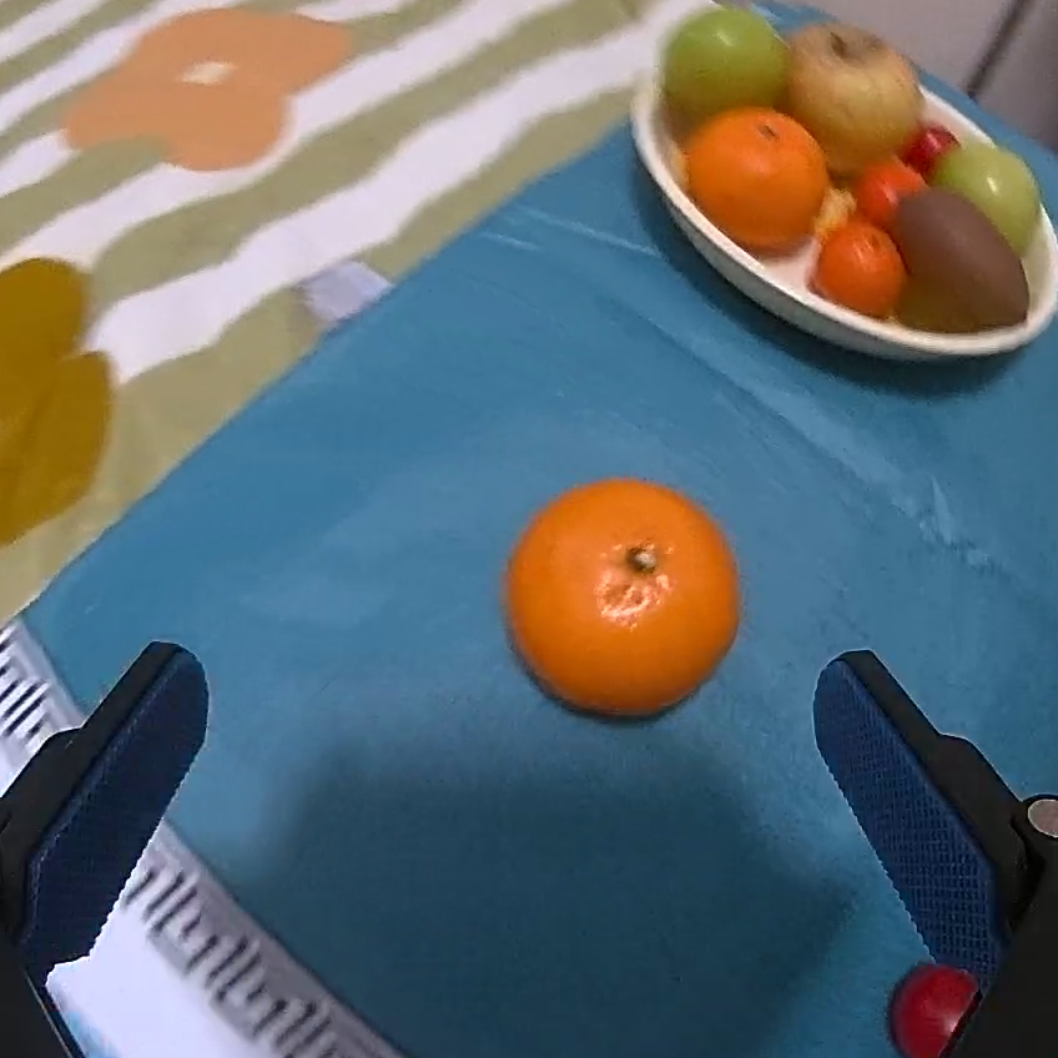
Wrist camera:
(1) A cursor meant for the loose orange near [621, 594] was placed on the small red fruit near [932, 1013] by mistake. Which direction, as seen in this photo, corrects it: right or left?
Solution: Left.
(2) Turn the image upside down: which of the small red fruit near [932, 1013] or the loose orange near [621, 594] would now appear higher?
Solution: The small red fruit.
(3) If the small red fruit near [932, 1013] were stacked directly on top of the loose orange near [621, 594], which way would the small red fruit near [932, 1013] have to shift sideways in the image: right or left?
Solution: Left.
